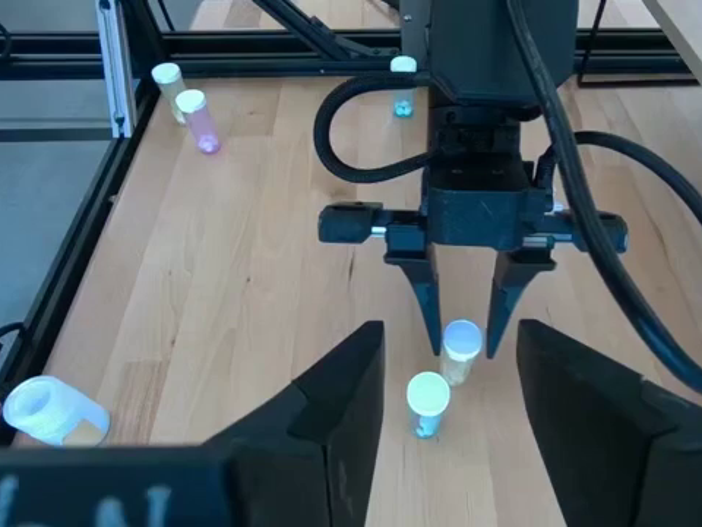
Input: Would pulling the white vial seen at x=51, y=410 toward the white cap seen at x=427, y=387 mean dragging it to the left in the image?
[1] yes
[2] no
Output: [2] no
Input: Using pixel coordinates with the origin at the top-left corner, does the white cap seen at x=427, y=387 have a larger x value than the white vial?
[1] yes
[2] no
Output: [1] yes
